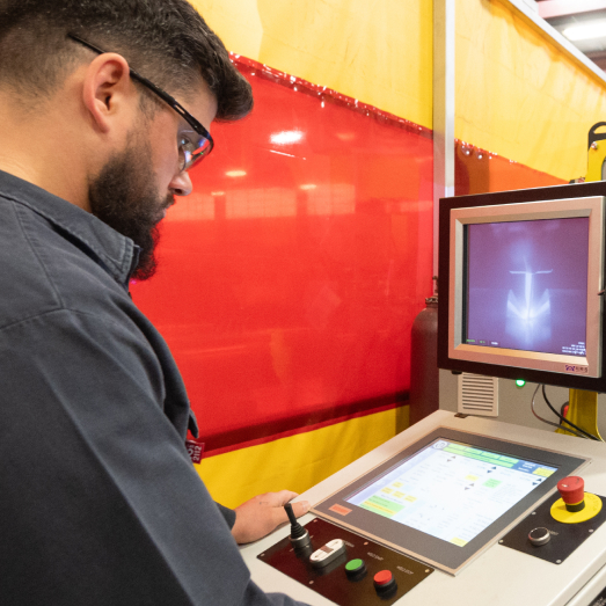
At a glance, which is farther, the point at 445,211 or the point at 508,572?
the point at 445,211

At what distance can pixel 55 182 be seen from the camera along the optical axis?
0.71 meters

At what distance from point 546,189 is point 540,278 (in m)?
0.17

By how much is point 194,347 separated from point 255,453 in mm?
392

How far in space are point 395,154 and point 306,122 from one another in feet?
1.67

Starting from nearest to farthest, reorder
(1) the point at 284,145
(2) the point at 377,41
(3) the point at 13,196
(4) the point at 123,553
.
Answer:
(4) the point at 123,553 → (3) the point at 13,196 → (1) the point at 284,145 → (2) the point at 377,41

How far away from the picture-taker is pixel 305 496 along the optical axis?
4.11 feet

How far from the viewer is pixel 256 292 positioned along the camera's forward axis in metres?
1.92

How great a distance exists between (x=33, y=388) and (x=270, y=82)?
1606 mm

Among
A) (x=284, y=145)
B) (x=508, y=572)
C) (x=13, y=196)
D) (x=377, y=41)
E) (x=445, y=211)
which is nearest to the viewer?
(x=13, y=196)

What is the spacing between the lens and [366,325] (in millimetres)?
2319

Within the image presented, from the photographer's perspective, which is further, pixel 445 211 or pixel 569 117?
pixel 569 117

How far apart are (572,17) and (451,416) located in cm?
600

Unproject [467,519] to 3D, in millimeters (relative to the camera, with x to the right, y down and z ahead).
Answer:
(263, 346, 1026)

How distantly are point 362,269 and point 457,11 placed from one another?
132 centimetres

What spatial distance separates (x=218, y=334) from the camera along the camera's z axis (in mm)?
1815

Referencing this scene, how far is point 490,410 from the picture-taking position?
56.9 inches

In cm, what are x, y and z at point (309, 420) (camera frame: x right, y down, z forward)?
(3, 37, 210)

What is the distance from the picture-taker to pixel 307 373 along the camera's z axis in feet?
6.87

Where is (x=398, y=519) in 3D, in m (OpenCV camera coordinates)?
(0.16, 0.36, 1.08)

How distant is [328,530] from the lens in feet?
3.70

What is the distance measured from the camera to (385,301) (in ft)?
7.88

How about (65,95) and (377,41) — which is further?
(377,41)
